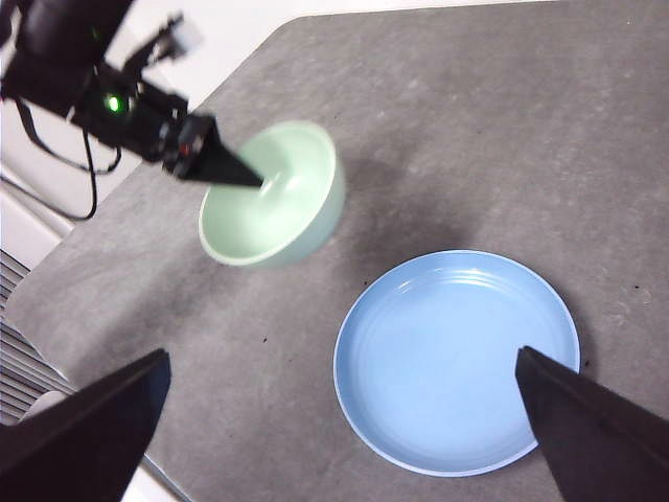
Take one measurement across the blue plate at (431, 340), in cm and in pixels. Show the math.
True size ~ 19.6 cm
Edges: (395, 464), (508, 260)
Size in the image = sqrt((508 - 395)**2 + (464 - 260)**2) = 233 px
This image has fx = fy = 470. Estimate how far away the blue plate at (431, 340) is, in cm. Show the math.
Distance from the camera = focal length * true size / size in the image = 470 * 19.6 / 233 = 39.5 cm
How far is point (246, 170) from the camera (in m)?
0.44
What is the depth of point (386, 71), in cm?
73.0
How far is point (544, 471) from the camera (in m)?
0.33
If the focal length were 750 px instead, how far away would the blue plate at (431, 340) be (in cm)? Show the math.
Distance from the camera = focal length * true size / size in the image = 750 * 19.6 / 233 = 63.1 cm
